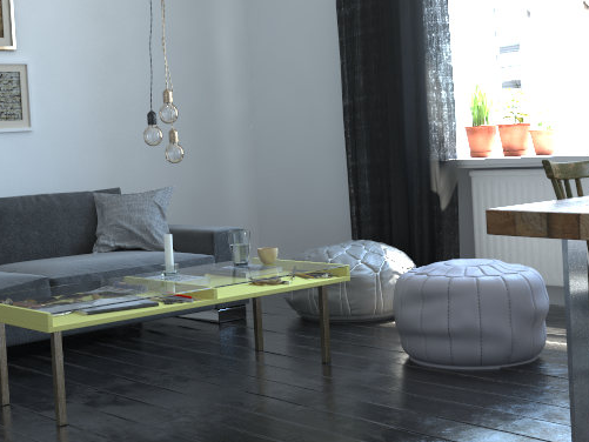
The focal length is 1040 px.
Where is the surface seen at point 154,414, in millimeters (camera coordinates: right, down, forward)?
(-486, 669, 3586)

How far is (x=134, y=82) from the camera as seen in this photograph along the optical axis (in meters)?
6.33

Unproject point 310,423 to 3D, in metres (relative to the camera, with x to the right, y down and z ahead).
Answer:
(0.05, 0.66, 3.41)

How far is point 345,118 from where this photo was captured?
20.2 feet

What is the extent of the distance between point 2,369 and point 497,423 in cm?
176

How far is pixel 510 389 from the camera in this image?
3.76m

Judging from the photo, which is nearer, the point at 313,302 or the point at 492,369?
the point at 492,369

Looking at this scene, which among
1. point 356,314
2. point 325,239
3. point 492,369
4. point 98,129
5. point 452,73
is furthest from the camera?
point 325,239

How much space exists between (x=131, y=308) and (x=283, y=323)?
1737mm

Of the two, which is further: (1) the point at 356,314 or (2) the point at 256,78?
(2) the point at 256,78

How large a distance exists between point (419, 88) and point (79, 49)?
79.1 inches

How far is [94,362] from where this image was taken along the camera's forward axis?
4.51 meters

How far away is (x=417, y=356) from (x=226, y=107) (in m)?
3.06

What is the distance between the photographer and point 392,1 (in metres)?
5.80

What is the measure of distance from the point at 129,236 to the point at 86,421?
6.98 feet

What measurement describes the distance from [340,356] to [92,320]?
4.36ft

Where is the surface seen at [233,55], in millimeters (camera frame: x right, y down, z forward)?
(-408, -1103, 6861)

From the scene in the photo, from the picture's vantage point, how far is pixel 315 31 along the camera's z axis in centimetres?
645

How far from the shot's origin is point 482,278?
13.4 ft

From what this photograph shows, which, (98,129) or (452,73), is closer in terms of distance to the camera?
(452,73)

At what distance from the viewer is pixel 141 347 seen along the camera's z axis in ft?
15.8

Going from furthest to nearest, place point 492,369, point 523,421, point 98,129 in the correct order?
point 98,129
point 492,369
point 523,421

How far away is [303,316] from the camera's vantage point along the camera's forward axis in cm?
537
